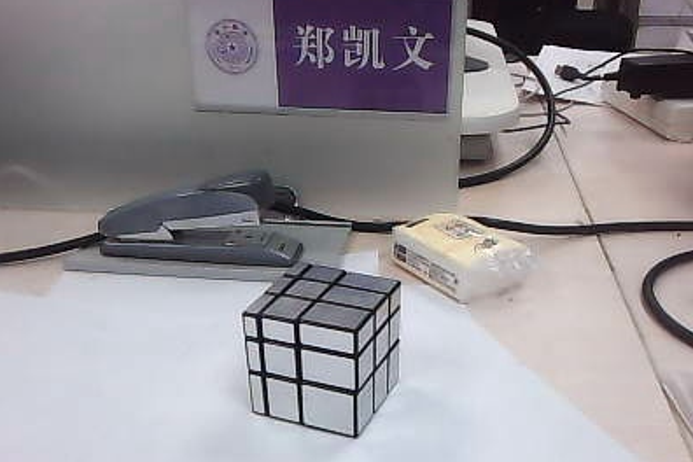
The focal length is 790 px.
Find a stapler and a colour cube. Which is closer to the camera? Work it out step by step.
Stapler: pixel (209, 224), depth ~ 53.0 cm
Colour cube: pixel (321, 329), depth ~ 35.2 cm
Comparison: 35.2 < 53.0
Closer to the camera: colour cube
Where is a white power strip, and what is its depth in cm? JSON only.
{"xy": [676, 119], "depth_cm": 78.1}
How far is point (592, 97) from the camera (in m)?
0.94
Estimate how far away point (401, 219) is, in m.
0.60
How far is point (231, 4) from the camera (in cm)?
53.5
